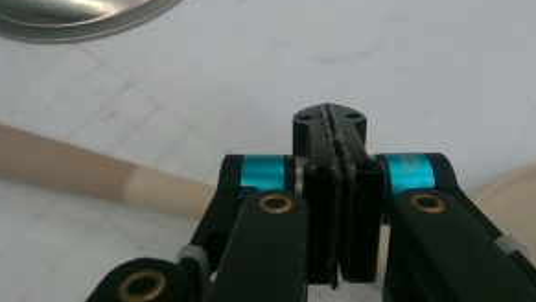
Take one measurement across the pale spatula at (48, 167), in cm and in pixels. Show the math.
Actual span ≈ 1.8 cm
Edges: (44, 186), (54, 141)
Span in the image = √((54 − 44)² + (186 − 141)²) = 46 px
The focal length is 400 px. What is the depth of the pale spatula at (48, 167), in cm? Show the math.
Depth = focal length × actual span / span in the image = 400 × 1.8 / 46 = 15.7 cm
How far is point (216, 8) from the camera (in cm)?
20.5
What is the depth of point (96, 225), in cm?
14.7
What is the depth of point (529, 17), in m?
0.203
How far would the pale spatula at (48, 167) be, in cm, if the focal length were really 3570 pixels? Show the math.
Depth = focal length × actual span / span in the image = 3570 × 1.8 / 46 = 139.7 cm
